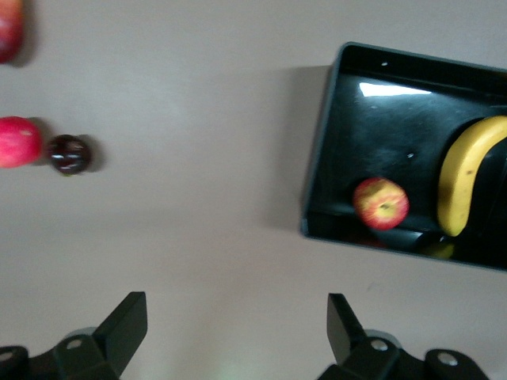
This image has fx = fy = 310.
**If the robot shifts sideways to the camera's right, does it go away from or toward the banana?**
toward

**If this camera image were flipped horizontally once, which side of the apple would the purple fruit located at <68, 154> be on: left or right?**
right

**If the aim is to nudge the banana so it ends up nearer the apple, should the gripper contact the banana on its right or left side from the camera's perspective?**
right

